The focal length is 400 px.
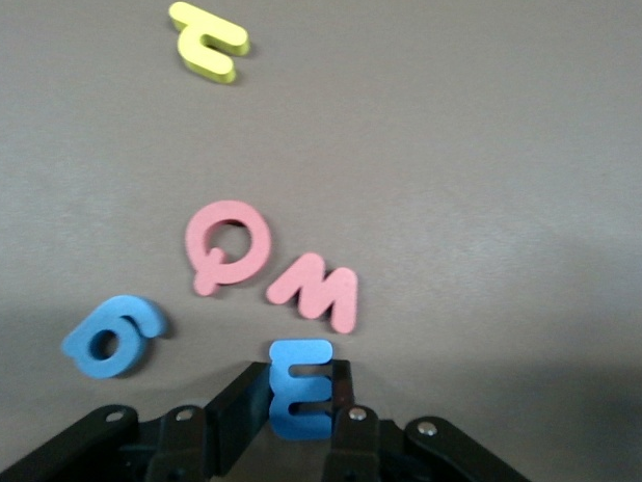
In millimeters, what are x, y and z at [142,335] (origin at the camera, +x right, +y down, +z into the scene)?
(-67, 36, 152)

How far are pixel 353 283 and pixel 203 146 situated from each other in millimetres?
84

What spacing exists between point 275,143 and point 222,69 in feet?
0.121

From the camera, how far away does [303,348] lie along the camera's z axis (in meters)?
0.154

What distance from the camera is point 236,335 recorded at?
0.157 metres

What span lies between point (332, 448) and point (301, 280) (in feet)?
0.220

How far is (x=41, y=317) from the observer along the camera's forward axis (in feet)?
0.503

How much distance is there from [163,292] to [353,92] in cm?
11.5

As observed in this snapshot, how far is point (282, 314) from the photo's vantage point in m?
0.160

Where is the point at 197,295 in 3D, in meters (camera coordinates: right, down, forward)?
(-0.049, 0.022, 0.159)

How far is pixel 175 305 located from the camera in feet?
0.516

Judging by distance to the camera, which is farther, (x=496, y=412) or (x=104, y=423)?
(x=496, y=412)

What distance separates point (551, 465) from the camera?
0.159 m

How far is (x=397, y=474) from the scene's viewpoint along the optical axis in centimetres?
10.6

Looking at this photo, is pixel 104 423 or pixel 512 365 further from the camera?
pixel 512 365

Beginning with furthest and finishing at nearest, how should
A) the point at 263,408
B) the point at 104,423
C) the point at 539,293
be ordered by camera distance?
the point at 539,293 → the point at 263,408 → the point at 104,423

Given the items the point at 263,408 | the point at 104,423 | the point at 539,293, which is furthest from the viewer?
the point at 539,293

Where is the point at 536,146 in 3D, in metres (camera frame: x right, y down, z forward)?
(0.096, -0.042, 0.178)

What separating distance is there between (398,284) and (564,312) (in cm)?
7.2

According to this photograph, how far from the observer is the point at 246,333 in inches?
6.21

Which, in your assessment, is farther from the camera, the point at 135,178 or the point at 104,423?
the point at 135,178

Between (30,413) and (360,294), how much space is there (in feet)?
0.433

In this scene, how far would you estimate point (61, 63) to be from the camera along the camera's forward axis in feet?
0.552
